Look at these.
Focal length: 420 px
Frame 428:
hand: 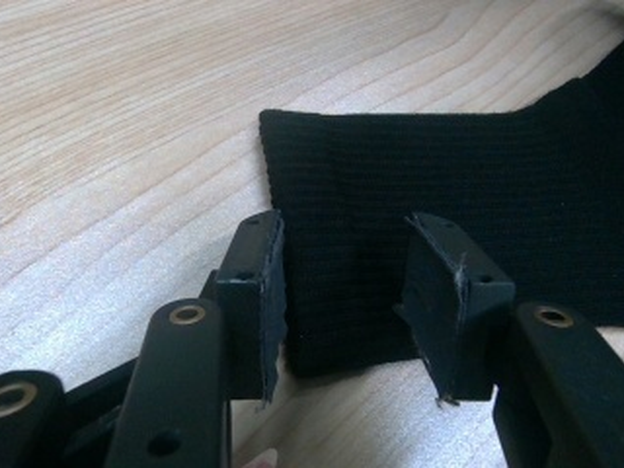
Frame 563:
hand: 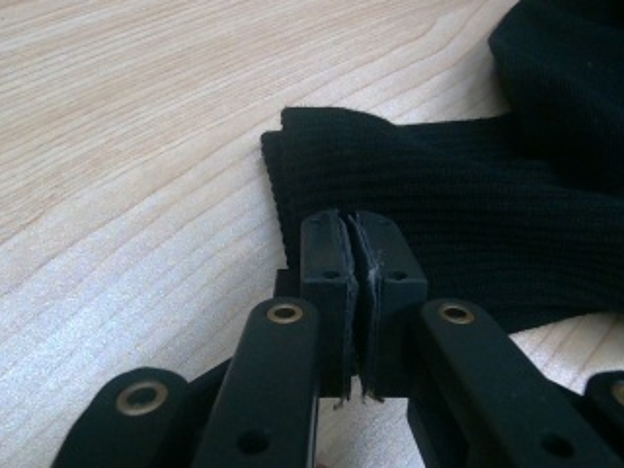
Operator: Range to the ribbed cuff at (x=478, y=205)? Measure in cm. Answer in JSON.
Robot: {"answer_cm": 11.4}
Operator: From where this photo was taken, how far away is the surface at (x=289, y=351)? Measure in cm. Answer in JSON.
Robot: {"answer_cm": 6.1}
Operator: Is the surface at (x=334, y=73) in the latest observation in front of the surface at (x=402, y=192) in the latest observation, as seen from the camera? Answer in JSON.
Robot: {"answer": false}
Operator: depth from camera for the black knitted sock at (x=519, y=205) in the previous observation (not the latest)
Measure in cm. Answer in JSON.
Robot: {"answer_cm": 12.4}
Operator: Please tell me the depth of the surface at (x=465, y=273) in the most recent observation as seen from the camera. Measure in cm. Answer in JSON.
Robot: {"answer_cm": 11.0}
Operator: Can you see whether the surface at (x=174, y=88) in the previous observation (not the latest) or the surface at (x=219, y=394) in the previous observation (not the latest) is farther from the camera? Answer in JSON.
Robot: {"answer": "surface at (x=174, y=88) in the previous observation (not the latest)"}
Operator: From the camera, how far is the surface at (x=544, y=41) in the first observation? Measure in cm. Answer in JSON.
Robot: {"answer_cm": 16.8}
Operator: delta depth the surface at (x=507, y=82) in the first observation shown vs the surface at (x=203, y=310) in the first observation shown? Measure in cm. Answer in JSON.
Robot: {"answer_cm": 8.9}
